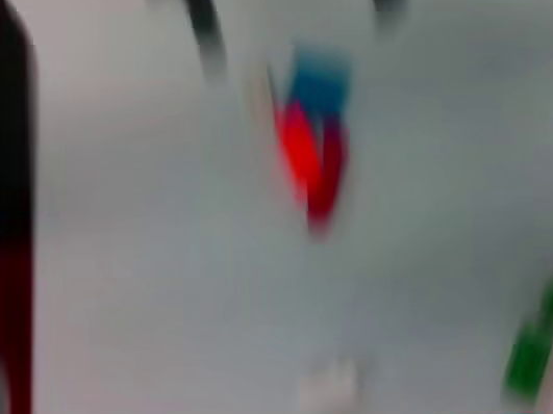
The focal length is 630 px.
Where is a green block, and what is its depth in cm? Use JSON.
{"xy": [528, 360], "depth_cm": 33.7}
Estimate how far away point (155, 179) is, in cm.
37.8
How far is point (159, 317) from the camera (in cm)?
34.8
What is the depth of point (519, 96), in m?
0.392
